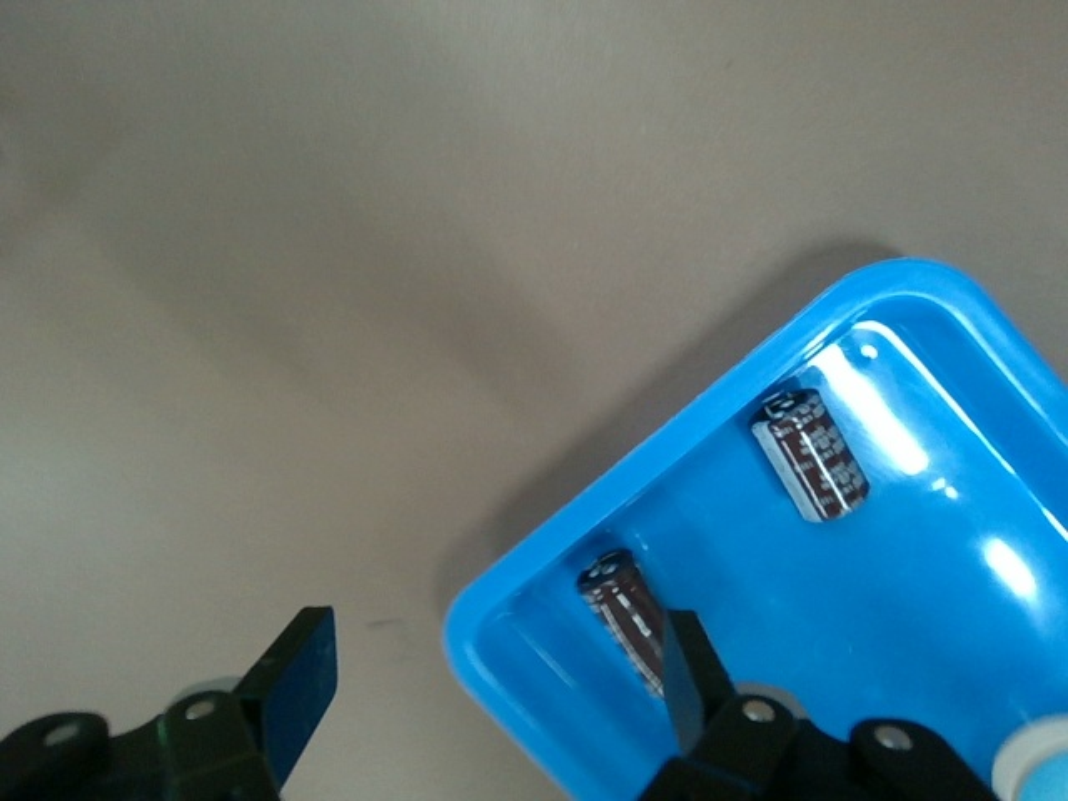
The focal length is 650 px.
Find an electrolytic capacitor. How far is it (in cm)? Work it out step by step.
Position in the image: (795, 429)
Opposite edges: (775, 396), (844, 512)
Size in the image = √((844 - 775)² + (512 - 396)²) = 135 px
True size ≈ 5.2 cm
Distance from the camera = focal length × true size / size in the image = 650 × 5.2 / 135 = 25.0 cm
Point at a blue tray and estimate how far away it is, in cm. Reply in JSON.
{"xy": [918, 608], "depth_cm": 28.4}
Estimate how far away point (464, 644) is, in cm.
28.7
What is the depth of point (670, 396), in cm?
28.3
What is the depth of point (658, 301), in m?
0.274
